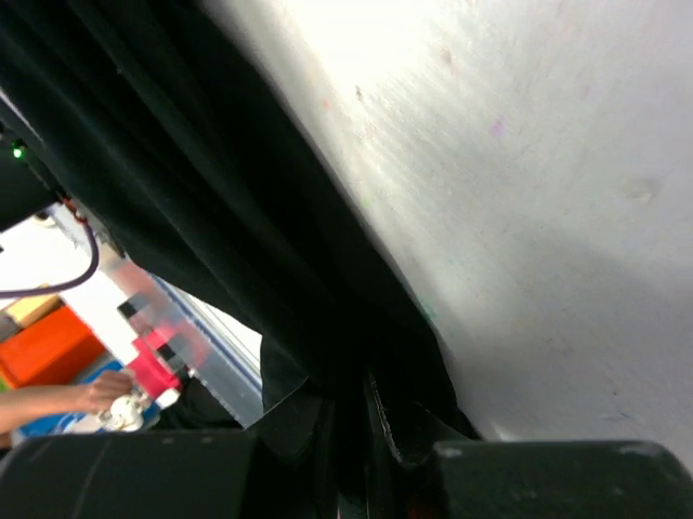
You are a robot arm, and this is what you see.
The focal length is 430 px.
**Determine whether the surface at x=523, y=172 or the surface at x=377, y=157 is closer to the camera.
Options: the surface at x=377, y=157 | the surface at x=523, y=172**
the surface at x=523, y=172

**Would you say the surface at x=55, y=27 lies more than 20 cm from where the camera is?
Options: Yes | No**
No

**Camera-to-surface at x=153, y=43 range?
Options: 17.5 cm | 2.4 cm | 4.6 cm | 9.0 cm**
9.0 cm

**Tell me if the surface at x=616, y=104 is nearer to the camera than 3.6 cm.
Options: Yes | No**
No

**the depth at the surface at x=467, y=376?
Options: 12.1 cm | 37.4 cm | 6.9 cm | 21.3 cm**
12.1 cm

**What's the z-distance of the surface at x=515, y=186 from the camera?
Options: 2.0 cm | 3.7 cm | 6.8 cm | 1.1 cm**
6.8 cm

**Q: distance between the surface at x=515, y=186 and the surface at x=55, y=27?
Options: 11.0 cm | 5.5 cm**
11.0 cm

